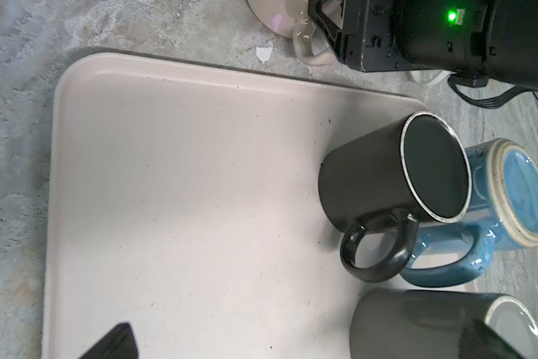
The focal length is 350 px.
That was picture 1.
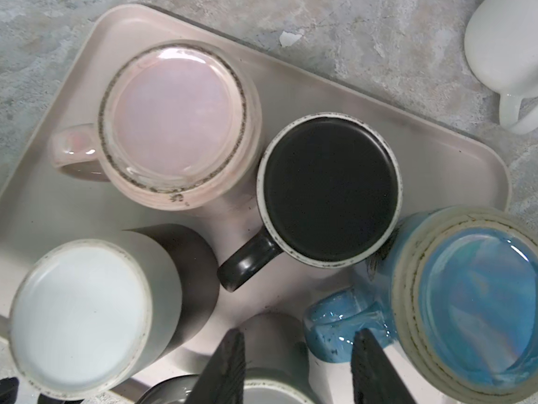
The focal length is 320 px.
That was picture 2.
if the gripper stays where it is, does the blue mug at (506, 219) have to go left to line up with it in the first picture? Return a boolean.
True
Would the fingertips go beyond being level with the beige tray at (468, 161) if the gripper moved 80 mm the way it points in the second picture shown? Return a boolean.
False
